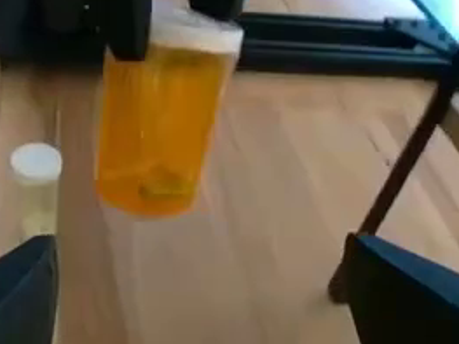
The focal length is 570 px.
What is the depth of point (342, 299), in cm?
32.6
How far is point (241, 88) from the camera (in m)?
0.47
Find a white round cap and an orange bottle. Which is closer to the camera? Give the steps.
White round cap: pixel (34, 159), depth ~ 29.8 cm
Orange bottle: pixel (163, 89), depth ~ 18.6 cm
Comparison: 18.6 < 29.8
Closer to the camera: orange bottle
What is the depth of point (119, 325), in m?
0.30
